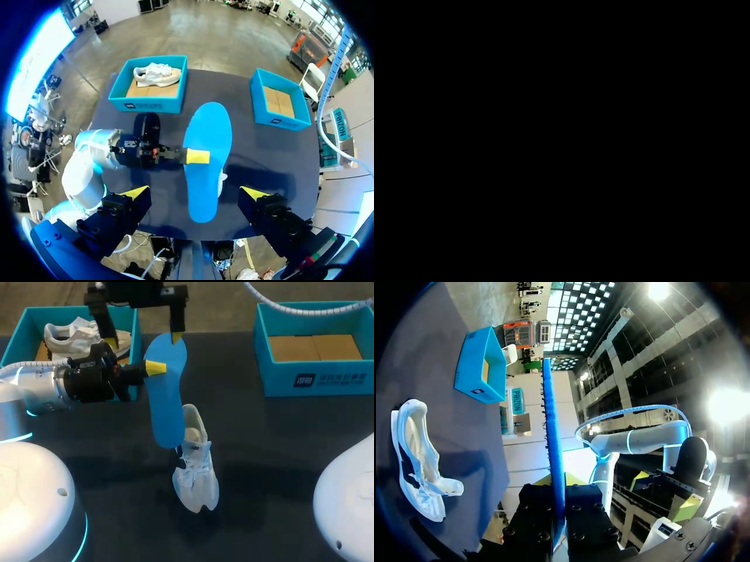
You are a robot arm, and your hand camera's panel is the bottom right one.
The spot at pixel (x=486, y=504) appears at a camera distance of forty-five centimetres.
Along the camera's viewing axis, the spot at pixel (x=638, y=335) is three hundred twenty centimetres out.
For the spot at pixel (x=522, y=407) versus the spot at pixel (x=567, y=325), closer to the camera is the spot at pixel (x=522, y=407).
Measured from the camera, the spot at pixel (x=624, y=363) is four hundred thirty-three centimetres away.
